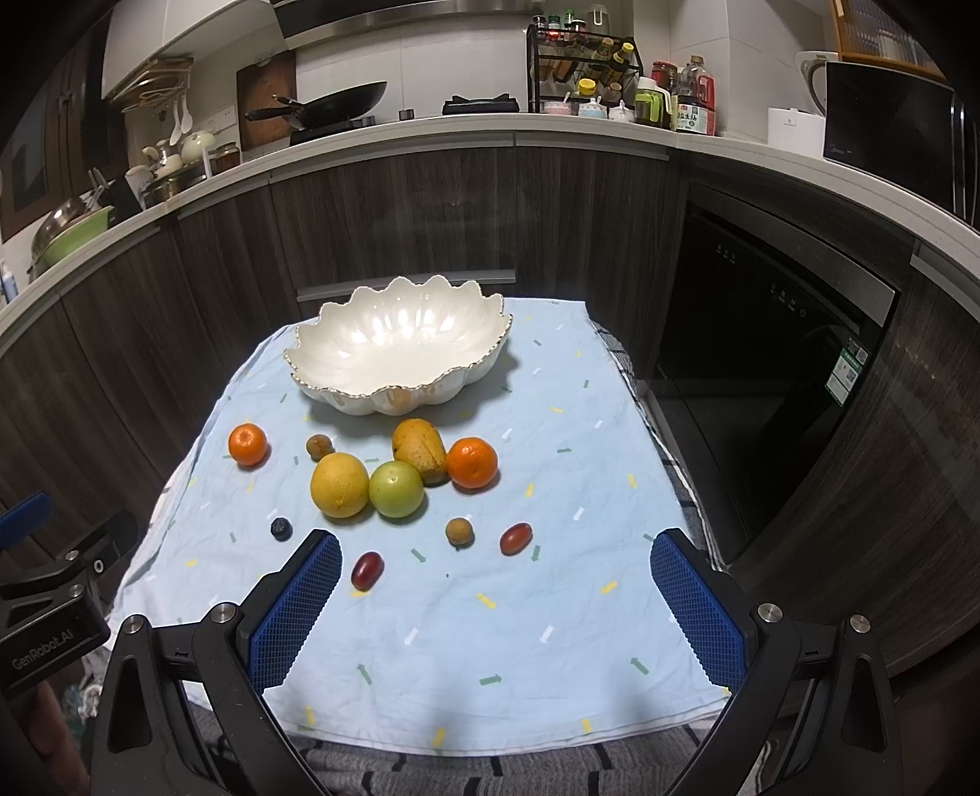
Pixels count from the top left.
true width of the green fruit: 46 mm.
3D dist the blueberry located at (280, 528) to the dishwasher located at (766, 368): 716 mm.
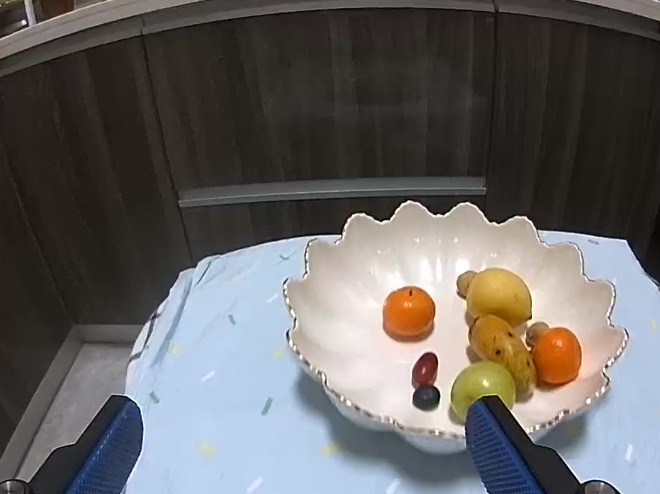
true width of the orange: 48 mm.
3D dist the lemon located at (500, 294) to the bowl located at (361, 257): 141 mm.
